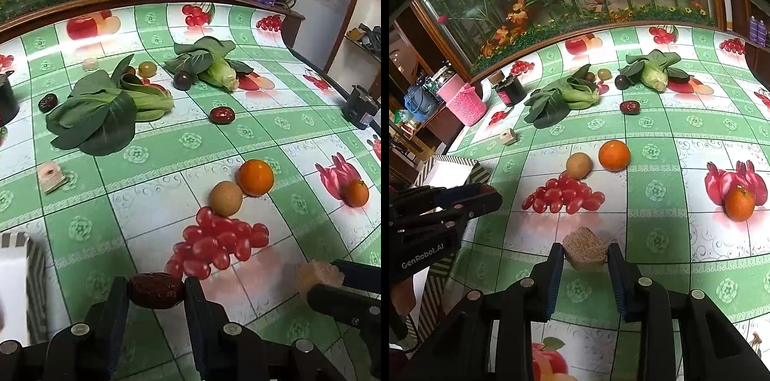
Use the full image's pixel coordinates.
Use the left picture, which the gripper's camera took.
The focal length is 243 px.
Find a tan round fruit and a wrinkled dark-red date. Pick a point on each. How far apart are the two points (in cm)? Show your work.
Tan round fruit: at (225, 198), depth ~ 18.0 cm
Wrinkled dark-red date: at (155, 295), depth ~ 11.0 cm
Gap across the image ~ 7.5 cm
Depth gap = 18.0 - 11.0 = 7.0 cm
Distance = sqrt(gap across the image**2 + depth gap**2) = sqrt(7.5**2 + 7.0**2) = 10.3 cm
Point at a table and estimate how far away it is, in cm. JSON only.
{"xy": [104, 214], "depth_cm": 19.5}
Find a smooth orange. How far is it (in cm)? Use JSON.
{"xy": [255, 176], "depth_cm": 18.8}
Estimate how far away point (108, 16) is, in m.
0.293
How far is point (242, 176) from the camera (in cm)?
19.7
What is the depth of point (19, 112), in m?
0.262
